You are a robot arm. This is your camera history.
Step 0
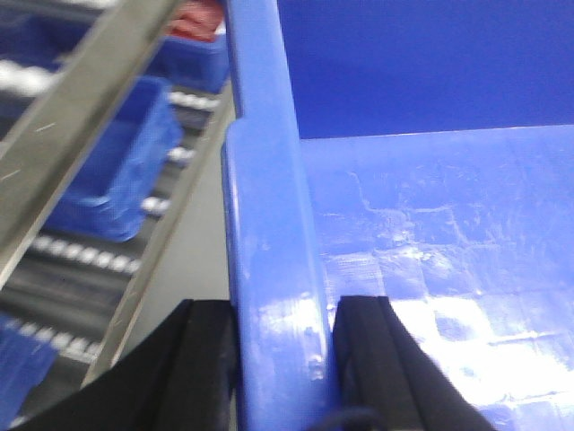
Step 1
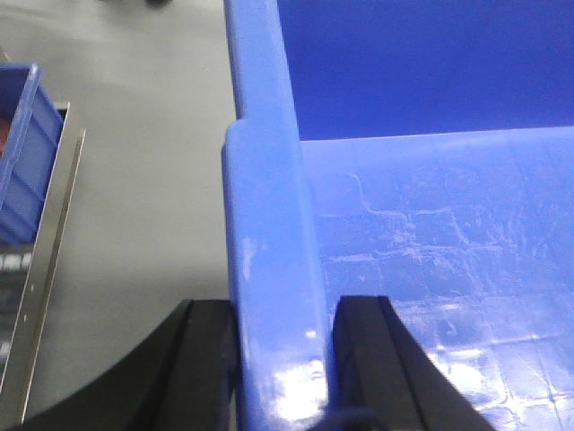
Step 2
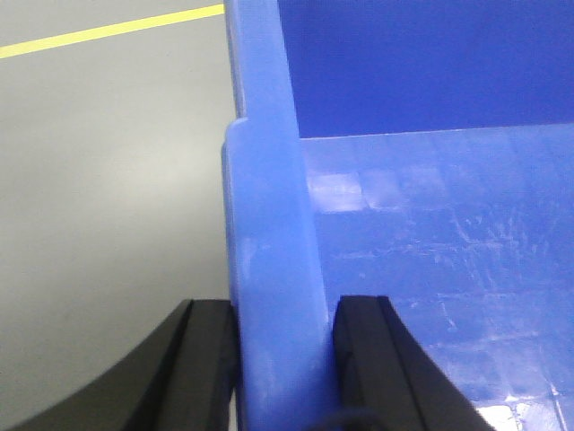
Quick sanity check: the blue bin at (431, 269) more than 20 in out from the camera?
no
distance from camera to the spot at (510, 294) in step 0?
11.3 in
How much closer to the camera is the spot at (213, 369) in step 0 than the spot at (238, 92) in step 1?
1.9 in
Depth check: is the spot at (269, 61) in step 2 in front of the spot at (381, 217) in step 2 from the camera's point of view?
yes
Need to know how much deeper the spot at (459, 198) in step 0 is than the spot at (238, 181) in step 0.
8.3 in
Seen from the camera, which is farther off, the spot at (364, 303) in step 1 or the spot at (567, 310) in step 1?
the spot at (567, 310) in step 1
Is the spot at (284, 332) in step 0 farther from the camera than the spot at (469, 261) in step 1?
no
